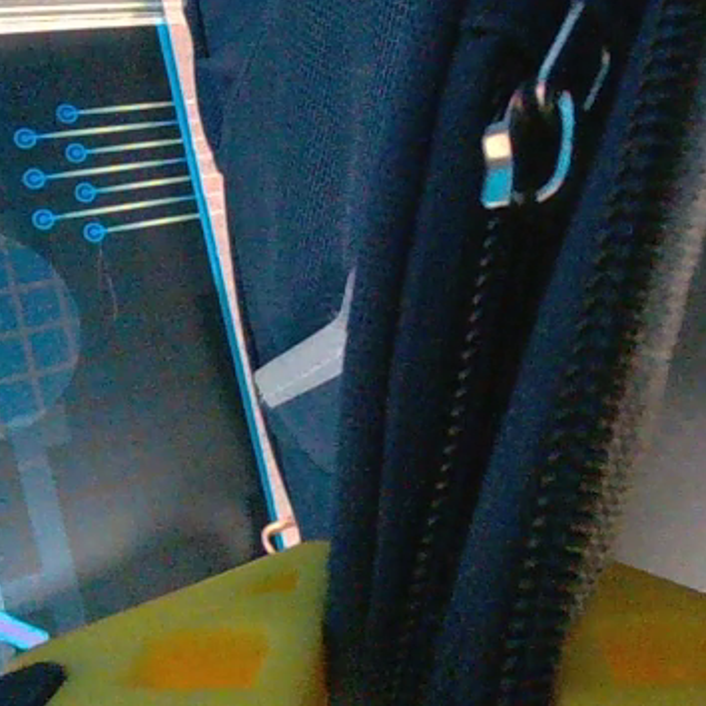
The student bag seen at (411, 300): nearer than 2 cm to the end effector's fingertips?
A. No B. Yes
A
